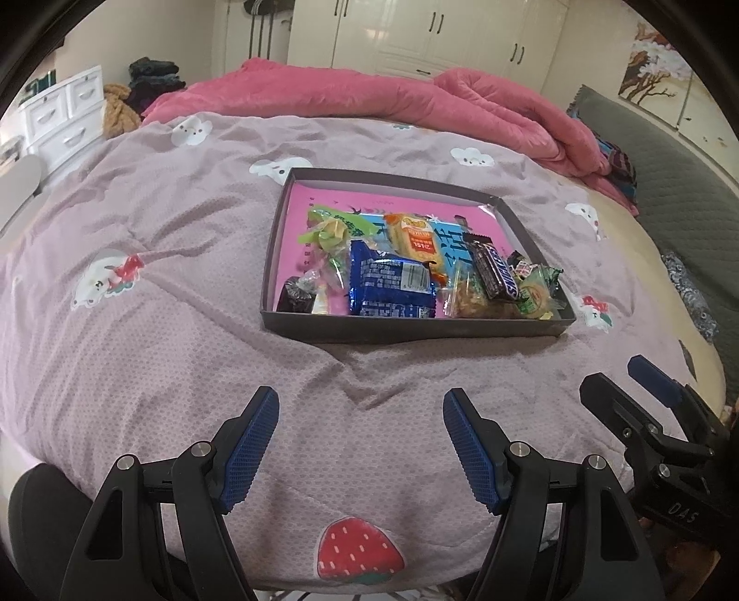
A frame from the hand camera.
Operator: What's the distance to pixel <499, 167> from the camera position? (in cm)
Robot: 47 centimeters
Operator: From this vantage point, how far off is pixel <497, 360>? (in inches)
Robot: 9 inches
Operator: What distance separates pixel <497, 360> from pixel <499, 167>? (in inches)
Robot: 18 inches
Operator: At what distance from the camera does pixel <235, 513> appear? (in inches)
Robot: 5 inches
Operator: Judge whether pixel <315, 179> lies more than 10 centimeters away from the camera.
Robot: yep
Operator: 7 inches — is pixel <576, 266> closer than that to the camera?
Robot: nope
